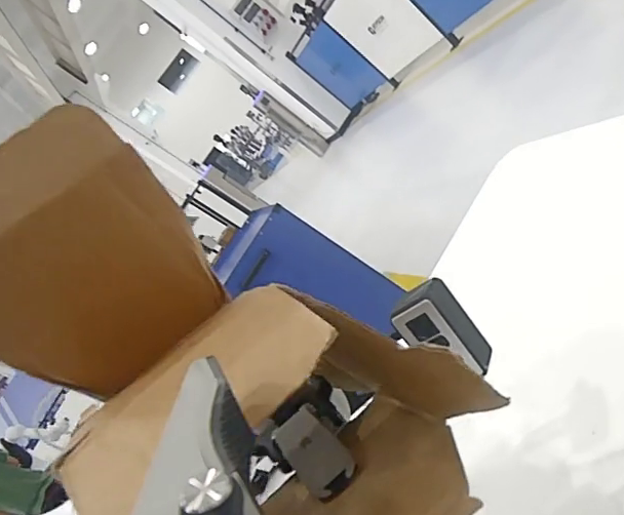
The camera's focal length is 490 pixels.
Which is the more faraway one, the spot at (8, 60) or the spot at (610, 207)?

The spot at (8, 60).

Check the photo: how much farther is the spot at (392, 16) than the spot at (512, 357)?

4.61m.

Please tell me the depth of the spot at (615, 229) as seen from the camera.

0.48m.

